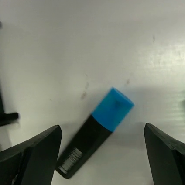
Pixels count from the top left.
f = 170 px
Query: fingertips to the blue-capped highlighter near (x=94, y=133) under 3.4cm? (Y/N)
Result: Y
